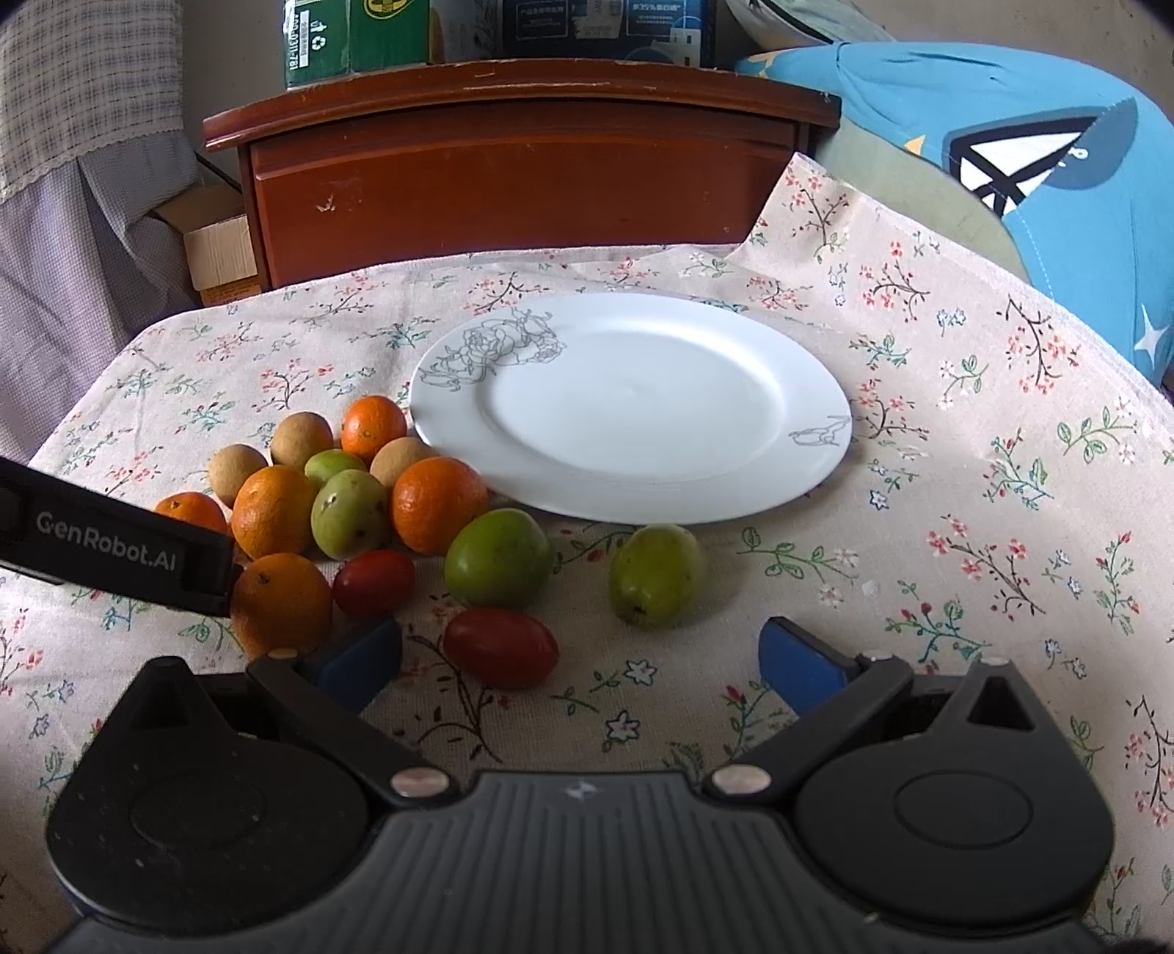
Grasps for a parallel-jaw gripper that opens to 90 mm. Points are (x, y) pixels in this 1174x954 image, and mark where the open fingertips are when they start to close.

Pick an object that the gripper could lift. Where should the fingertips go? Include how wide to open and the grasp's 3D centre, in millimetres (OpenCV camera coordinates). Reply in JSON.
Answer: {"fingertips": [[575, 578], [735, 605]], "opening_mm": 50, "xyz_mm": [23, 30, 163]}

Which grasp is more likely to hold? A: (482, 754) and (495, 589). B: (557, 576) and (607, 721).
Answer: A

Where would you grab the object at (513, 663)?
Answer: [[490, 729], [511, 607]]

